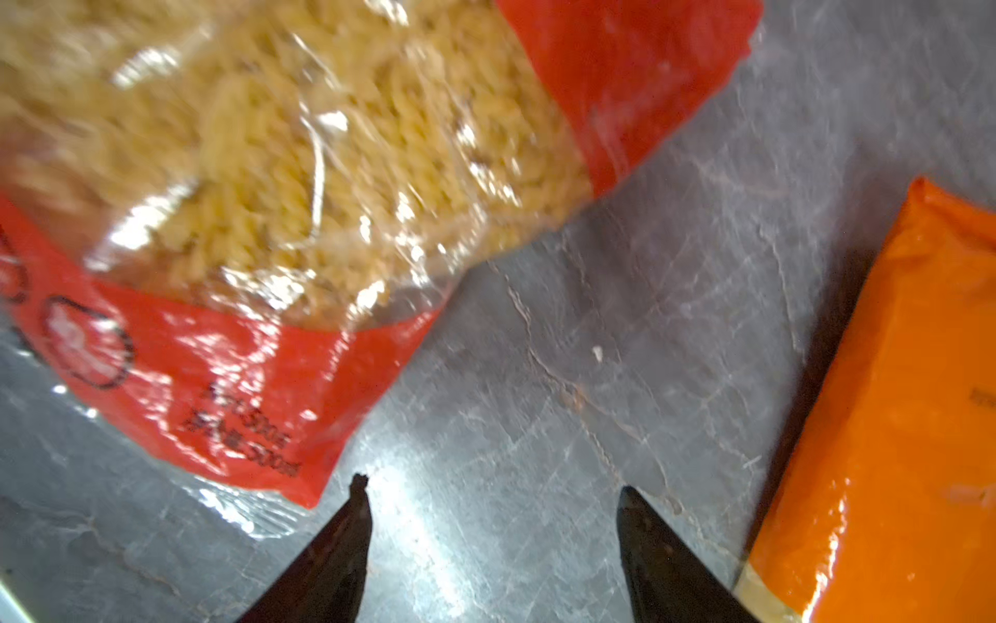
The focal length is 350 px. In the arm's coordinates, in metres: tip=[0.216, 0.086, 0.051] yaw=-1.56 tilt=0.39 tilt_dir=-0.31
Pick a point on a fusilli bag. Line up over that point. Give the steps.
Fusilli bag: at (267, 167)
Where the gripper would land: (476, 436)
Offset right in the image ≈ -0.052 m
Offset up in the image ≈ 0.083 m
Image right, in the arm's axes = (cos(yaw), sin(yaw)) = (cos(-1.56), sin(-1.56)) = (0.011, -1.000)
Image up, in the arm's axes = (-sin(yaw), cos(yaw)) = (1.000, 0.011)
Move = offset right · image right + offset up · image up = -0.052 · (0.011, -1.000) + 0.083 · (1.000, 0.011) = (0.082, 0.053) m
Goal = tip + move = (0.216, 0.086) + (0.082, 0.053) = (0.298, 0.139) m
Length of the move = √(0.082² + 0.053²) = 0.098 m
Already lined up (within 0.02 m)? 0.098 ≥ 0.02, so no
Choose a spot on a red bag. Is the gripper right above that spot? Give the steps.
Red bag: at (244, 396)
Where the gripper would land: (476, 436)
Offset right in the image ≈ -0.065 m
Offset up in the image ≈ 0.029 m
Image right, in the arm's axes = (cos(yaw), sin(yaw)) = (cos(-1.56), sin(-1.56)) = (0.011, -1.000)
Image up, in the arm's axes = (-sin(yaw), cos(yaw)) = (1.000, 0.011)
Move = offset right · image right + offset up · image up = -0.065 · (0.011, -1.000) + 0.029 · (1.000, 0.011) = (0.028, 0.065) m
Goal = tip + move = (0.216, 0.086) + (0.028, 0.065) = (0.244, 0.151) m
Length of the move = √(0.028² + 0.065²) = 0.071 m
Lined up (within 0.02 m)? 0.071 ≥ 0.02, so no
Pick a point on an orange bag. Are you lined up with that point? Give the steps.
Orange bag: at (876, 543)
Where the gripper would land: (476, 436)
Offset right in the image ≈ 0.141 m
Offset up in the image ≈ -0.031 m
Image right, in the arm's axes = (cos(yaw), sin(yaw)) = (cos(-1.56), sin(-1.56)) = (0.011, -1.000)
Image up, in the arm's axes = (-sin(yaw), cos(yaw)) = (1.000, 0.011)
Move = offset right · image right + offset up · image up = 0.141 · (0.011, -1.000) + (-0.031) · (1.000, 0.011) = (-0.029, -0.141) m
Goal = tip + move = (0.216, 0.086) + (-0.029, -0.141) = (0.187, -0.055) m
Length of the move = √((-0.029)² + (-0.141)²) = 0.144 m
Lined up (within 0.02 m)? 0.144 ≥ 0.02, so no
